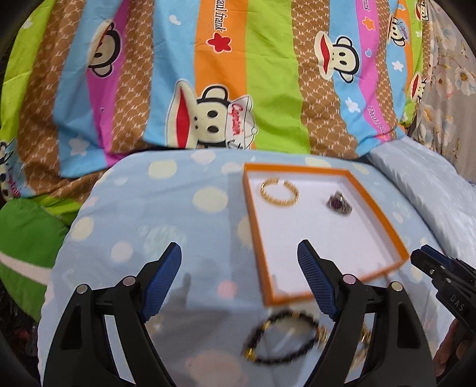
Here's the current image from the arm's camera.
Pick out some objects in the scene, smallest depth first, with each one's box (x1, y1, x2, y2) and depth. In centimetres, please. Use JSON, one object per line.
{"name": "black beaded bracelet", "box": [243, 310, 328, 365], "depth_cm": 12.0}
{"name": "gold jewelry", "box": [316, 326, 329, 348], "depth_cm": 12.2}
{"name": "orange white tray", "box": [243, 163, 409, 306], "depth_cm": 21.2}
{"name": "silver ring", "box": [326, 191, 352, 215], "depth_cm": 25.6}
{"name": "gold jewelry", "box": [260, 177, 299, 207], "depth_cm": 26.1}

